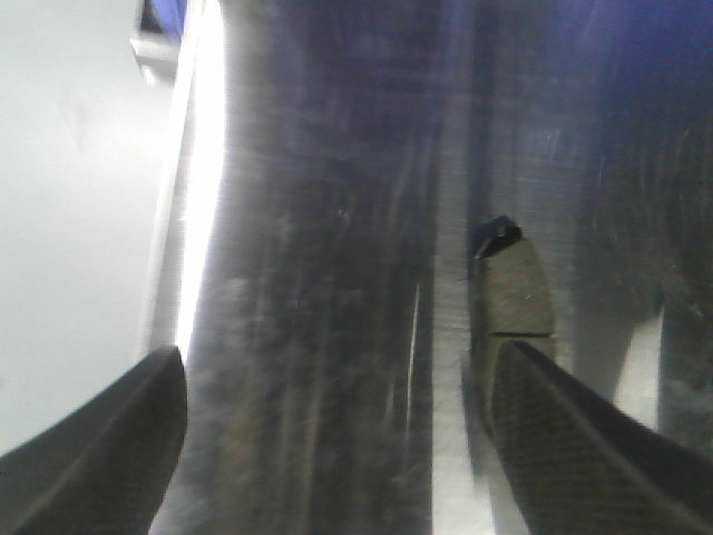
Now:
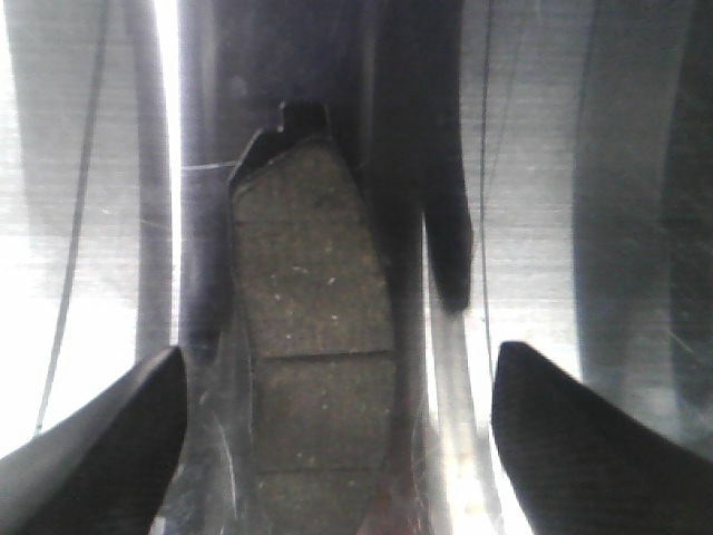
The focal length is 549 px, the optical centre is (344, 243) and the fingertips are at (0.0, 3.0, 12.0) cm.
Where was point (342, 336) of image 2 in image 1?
[532, 324]
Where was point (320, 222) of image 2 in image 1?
[524, 270]
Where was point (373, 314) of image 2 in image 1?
[546, 315]
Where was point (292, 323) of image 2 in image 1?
[509, 316]
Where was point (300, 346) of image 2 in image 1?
[512, 328]
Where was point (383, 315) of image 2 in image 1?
[550, 316]
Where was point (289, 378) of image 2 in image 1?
[507, 342]
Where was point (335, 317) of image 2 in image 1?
[529, 314]
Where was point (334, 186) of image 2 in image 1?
[530, 256]
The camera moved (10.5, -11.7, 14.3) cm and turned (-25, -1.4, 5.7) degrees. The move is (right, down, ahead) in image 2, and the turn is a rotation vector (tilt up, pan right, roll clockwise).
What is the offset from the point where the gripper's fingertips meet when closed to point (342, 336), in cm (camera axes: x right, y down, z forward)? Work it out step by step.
Same point in image 1: (532, 324)
Lens distortion: small
With the camera's turn undone = (532, 324) rotated by (25, 1.4, -5.7) degrees = (550, 58)
Disparity in y = 58 − 336 = -278 px
Pixels from centre = 58 − 243 = -185 px
Depth = (focal length × move down − pixels from centre × move ahead) ÷ disparity = (549 × (-11.7) − (-185) × 14.3) ÷ (-278) = (-6423.3 − (-2645.5)) ÷ (-278) = -3777.8 ÷ (-278) = 13.6 cm
Right of the camera = (x − centre x) × depth ÷ focal length = (342 − 344) × 13.6 ÷ 549 = 0.0 cm
Down from the camera = (y − centre y) × depth ÷ focal length = (336 − 243) × 13.6 ÷ 549 = 2.3 cm
Offset = (right, down, depth) − fingertips = (0.0, 2.3, 13.6) − (0.0, 3.0, 12.0) = (0.0, -0.7, 1.6) cm
Would closing now pinch that exact spot? no
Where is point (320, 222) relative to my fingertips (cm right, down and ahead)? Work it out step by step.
Same point in image 1: (524, 270)
Lens distortion: small
With the camera's turn undone = (524, 270) rotated by (25, 1.4, -5.7) degrees = (545, -3)
Disparity in x = 545 − 320 = 225 px
Pixels from centre = 545 − 344 = 201 px
Depth = (focal length × move right − pixels from centre × move ahead) ÷ disparity = (549 × 10.5 − 201 × 14.3) ÷ 225 = (5764.5 − 2874.3) ÷ 225 = 2890.2 ÷ 225 = 12.8 cm
Right of the camera = (x − centre x) × depth ÷ focal length = (320 − 344) × 12.8 ÷ 549 = -0.6 cm
Down from the camera = (y − centre y) × depth ÷ focal length = (222 − 243) × 12.8 ÷ 549 = -0.5 cm
Offset = (right, down, depth) − fingertips = (-0.6, -0.5, 12.8) − (0.0, 3.0, 12.0) = (-0.6, -3.5, 0.8) cm
Would closing now pinch that exact spot? no
